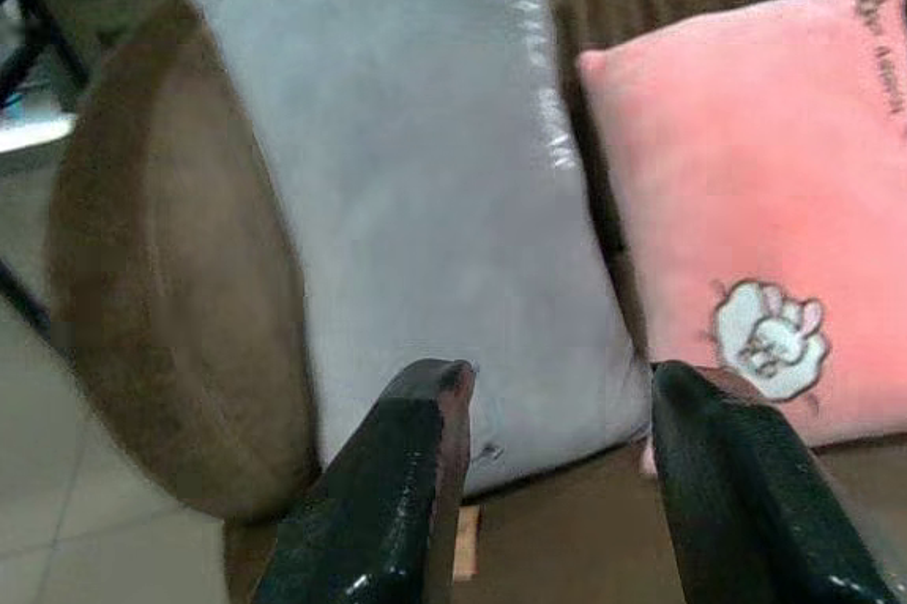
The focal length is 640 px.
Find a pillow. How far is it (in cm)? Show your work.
Location: (390, 68)
Edge pixels: (293, 243), (580, 168)
Span in pixels = √((580 − 293)² + (243 − 168)²) = 297 px
Actual span ≈ 21.5 cm
Distance from the camera = focal length × actual span ÷ span in pixels = 640 × 21.5 ÷ 297 = 46.3 cm
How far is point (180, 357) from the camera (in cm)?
42.2
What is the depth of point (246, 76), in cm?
45.4
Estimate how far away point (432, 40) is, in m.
0.425
